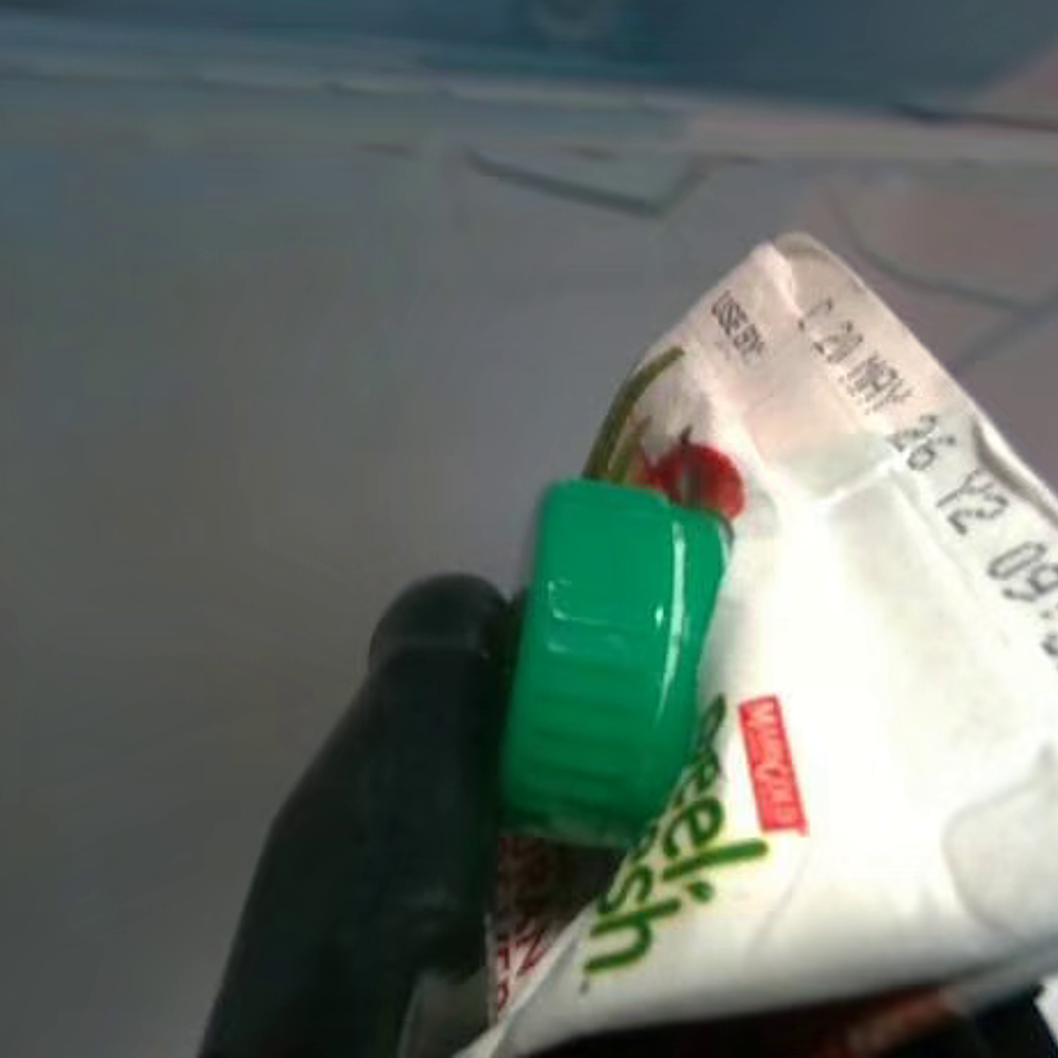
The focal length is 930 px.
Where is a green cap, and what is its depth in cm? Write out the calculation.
Position in the image: (627, 565)
Edges: (584, 841), (638, 489)
Size in pixels = sqrt((638 - 584)^2 + (841 - 489)^2) = 356 px
True size: about 2.6 cm
Distance = focal length * true size / size in pixels = 930 * 2.6 / 356 = 6.8 cm
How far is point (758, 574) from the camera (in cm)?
6.7
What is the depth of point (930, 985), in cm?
7.0
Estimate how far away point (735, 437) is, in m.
0.075
